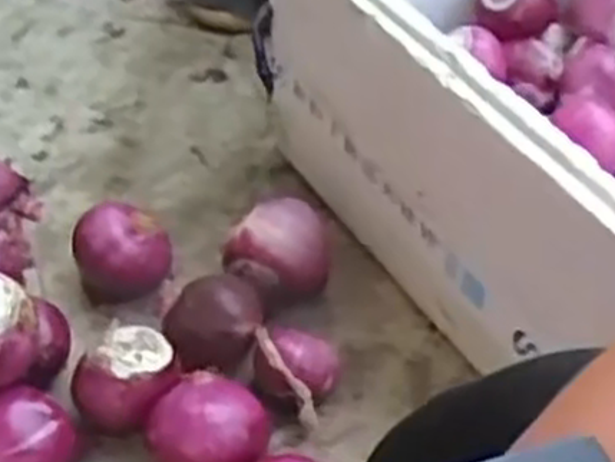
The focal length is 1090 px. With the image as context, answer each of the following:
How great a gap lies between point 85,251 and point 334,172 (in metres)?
0.239

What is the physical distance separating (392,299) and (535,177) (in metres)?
0.299

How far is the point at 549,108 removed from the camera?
3.438 feet

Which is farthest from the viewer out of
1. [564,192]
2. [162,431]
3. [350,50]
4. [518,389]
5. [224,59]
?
[224,59]

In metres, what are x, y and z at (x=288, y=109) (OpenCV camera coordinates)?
(-0.018, -0.117, 1.059)

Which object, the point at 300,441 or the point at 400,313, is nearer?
the point at 300,441

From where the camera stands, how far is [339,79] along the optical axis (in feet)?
3.088

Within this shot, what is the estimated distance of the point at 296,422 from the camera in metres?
0.888

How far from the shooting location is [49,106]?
1.167m

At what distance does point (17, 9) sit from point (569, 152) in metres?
0.787

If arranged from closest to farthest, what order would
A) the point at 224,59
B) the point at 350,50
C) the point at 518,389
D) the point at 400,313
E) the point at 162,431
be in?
the point at 518,389 → the point at 162,431 → the point at 350,50 → the point at 400,313 → the point at 224,59

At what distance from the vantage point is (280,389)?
0.884m

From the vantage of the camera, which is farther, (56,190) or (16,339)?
(56,190)

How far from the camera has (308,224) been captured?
3.099 ft

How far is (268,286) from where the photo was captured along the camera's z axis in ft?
3.093

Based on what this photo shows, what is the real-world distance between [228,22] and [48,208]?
326 millimetres

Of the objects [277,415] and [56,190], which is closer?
[277,415]

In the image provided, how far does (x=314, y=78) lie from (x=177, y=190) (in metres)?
0.203

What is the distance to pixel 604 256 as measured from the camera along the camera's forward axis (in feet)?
2.217

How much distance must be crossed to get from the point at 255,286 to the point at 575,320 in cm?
32.9

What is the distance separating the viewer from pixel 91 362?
854mm

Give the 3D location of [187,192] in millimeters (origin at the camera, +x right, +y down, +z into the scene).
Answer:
(-120, -38, 1092)

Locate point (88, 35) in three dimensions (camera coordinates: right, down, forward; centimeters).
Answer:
(-24.5, -21.8, 123.4)
